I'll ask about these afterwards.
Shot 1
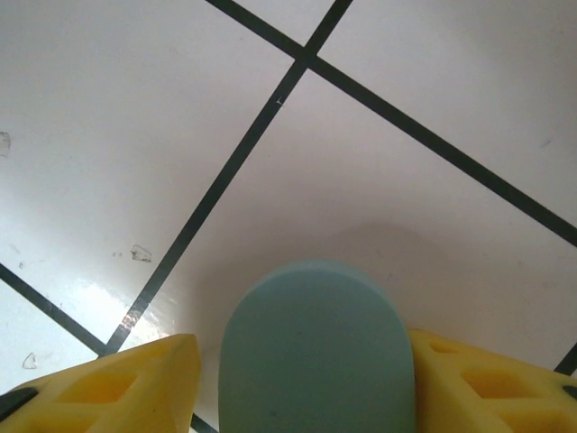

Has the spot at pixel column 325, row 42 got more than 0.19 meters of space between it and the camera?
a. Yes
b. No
b. No
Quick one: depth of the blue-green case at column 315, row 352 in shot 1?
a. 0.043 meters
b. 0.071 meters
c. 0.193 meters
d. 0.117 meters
b. 0.071 meters
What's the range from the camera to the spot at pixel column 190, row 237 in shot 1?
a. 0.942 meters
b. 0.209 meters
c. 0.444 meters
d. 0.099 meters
d. 0.099 meters
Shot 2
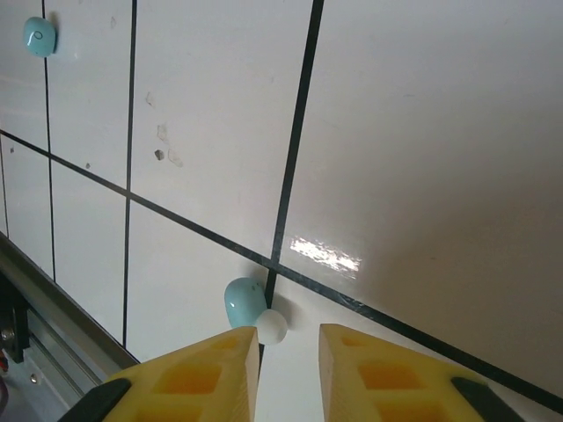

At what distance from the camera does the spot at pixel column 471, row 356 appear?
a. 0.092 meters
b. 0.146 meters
a. 0.092 meters
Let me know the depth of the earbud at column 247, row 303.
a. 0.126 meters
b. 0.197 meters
a. 0.126 meters
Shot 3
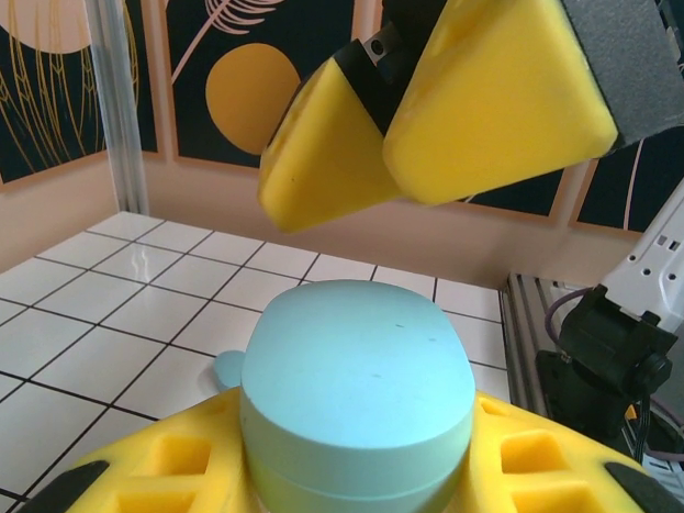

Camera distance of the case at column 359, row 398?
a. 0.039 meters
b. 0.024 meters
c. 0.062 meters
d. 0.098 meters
c. 0.062 meters
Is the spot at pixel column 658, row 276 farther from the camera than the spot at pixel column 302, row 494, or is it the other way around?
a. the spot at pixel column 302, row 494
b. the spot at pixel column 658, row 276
b. the spot at pixel column 658, row 276
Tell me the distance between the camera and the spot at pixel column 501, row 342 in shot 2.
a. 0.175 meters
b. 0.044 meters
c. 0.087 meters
c. 0.087 meters
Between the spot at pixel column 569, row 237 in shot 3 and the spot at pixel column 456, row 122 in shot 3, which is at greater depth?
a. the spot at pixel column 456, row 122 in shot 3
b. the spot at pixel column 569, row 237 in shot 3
b. the spot at pixel column 569, row 237 in shot 3
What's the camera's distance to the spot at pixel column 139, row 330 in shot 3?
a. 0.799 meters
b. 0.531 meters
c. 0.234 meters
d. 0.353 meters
b. 0.531 meters
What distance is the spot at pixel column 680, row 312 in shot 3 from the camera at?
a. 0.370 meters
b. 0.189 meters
a. 0.370 meters
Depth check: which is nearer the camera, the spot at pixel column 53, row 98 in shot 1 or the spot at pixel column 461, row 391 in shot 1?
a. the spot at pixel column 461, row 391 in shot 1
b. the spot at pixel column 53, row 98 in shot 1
a. the spot at pixel column 461, row 391 in shot 1
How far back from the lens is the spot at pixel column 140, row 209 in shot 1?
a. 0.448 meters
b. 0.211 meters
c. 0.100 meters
c. 0.100 meters
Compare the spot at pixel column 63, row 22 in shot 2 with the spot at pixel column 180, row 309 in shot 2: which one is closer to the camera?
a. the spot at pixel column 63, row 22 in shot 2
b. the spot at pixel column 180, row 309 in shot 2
b. the spot at pixel column 180, row 309 in shot 2
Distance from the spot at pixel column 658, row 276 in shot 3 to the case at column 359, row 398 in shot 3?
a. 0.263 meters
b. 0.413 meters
b. 0.413 meters
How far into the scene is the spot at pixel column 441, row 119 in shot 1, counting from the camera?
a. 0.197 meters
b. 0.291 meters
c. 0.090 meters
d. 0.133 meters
c. 0.090 meters
